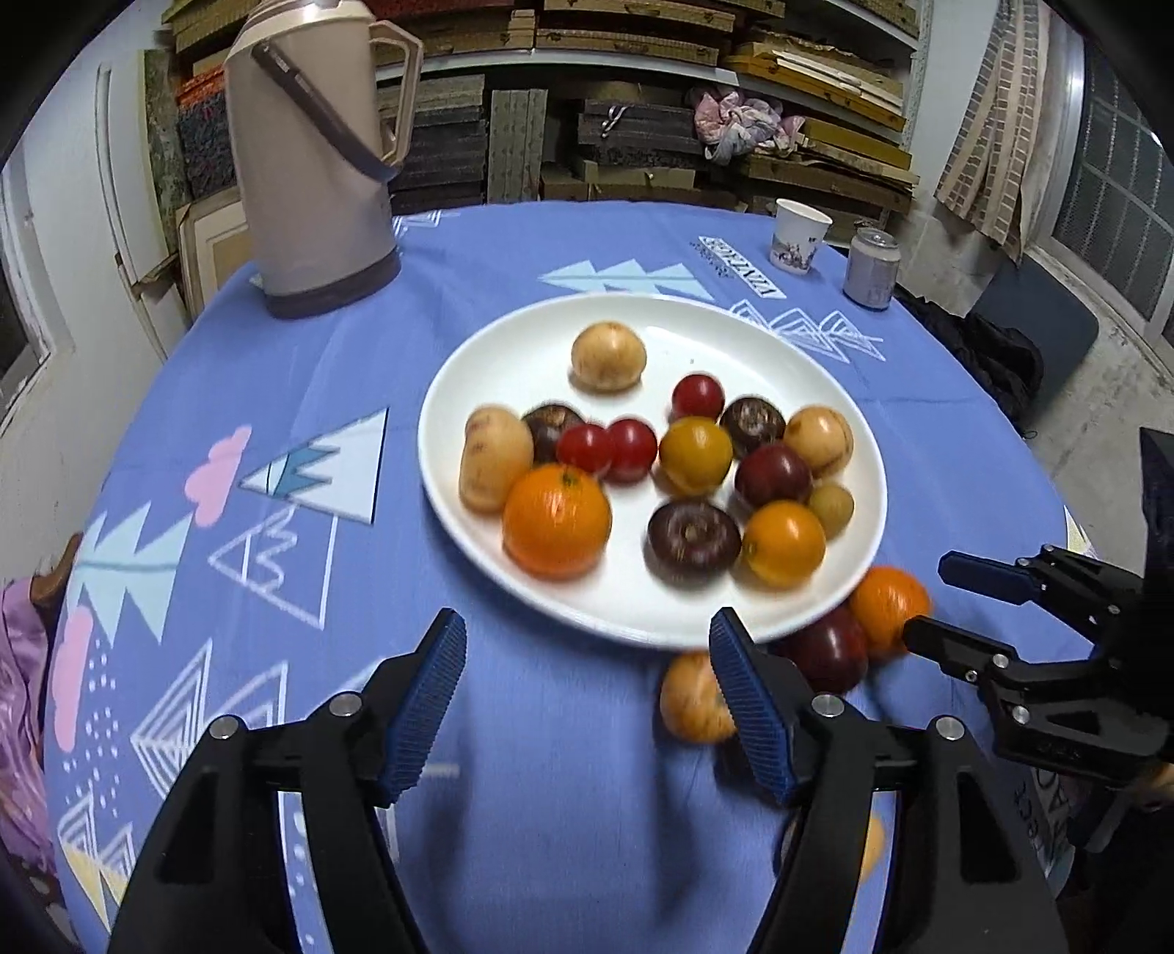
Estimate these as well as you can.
I need to know which is nearer the camera, the loose orange at <887, 606> or the red tomato at <696, 397>. -> loose orange
I need to know which is nearer the camera, the can at <869, 268> or the white plate at <528, 353>. -> white plate
I need to know which is nearer the camera, the paper cup at <799, 235> or the dark round fruit at <693, 544>. -> dark round fruit
Give me the depth of the tall beige thermos jug at <315, 162>. In inches, please. Leave out the unit. -> 9.8
Exceeds 2.5 inches in width: the dark round fruit at <693, 544>? Return a boolean. -> False
How far from the tall beige thermos jug at <315, 162> is the white plate at <528, 353>, in inches? Leave out the unit. -> 10.7
Tell me the distance between the paper cup at <799, 235> and the dark round fruit at <693, 544>. In inches, please. Leave out the unit. -> 18.1
